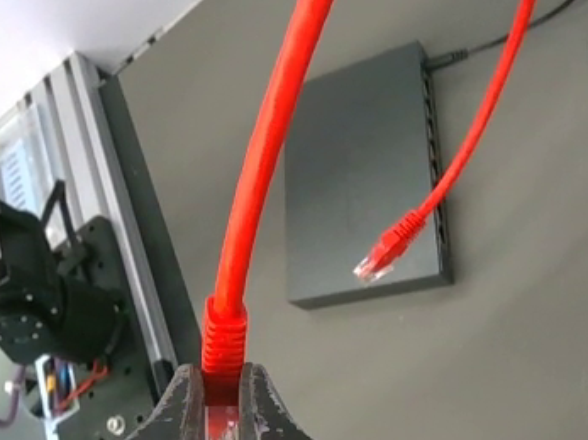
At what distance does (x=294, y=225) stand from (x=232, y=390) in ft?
1.043

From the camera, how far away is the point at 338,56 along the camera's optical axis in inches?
19.80

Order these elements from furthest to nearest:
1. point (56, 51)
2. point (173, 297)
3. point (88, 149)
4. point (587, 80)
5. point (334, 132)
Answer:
1. point (56, 51)
2. point (88, 149)
3. point (173, 297)
4. point (334, 132)
5. point (587, 80)

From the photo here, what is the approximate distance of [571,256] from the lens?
1.215ft

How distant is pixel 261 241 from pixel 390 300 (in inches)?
4.37

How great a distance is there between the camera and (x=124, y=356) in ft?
1.606

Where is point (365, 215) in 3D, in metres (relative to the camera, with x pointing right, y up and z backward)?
(0.043, 0.002, -0.415)

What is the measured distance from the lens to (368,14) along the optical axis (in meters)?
0.503

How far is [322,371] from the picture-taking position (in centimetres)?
41.8

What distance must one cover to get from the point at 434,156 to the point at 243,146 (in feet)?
0.530

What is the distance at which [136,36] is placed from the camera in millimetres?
703

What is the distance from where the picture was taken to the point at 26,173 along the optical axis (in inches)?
25.69

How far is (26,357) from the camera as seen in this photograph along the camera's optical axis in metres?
0.443

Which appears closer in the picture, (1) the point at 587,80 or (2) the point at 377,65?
(1) the point at 587,80

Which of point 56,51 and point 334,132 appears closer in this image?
point 334,132

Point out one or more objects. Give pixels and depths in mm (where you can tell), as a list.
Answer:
- switch (363, 183): 425 mm
- red cable (283, 82)

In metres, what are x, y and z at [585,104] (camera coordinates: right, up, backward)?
(0.165, 0.065, -0.398)

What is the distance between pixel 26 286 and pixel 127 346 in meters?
0.109
